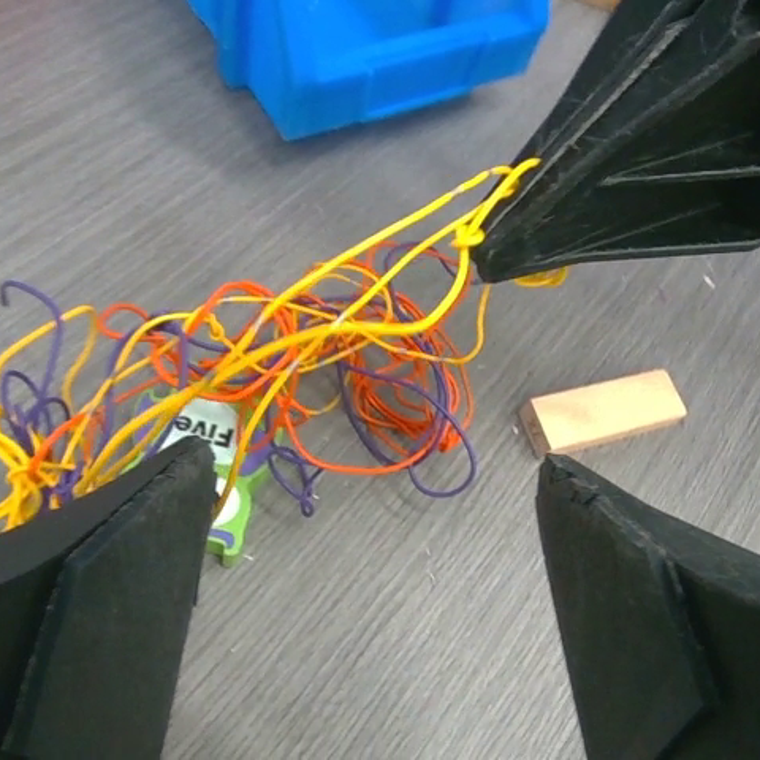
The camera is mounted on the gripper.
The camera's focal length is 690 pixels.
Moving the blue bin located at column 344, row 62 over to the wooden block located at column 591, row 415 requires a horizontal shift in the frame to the right.
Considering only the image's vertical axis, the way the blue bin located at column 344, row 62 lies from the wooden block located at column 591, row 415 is up.
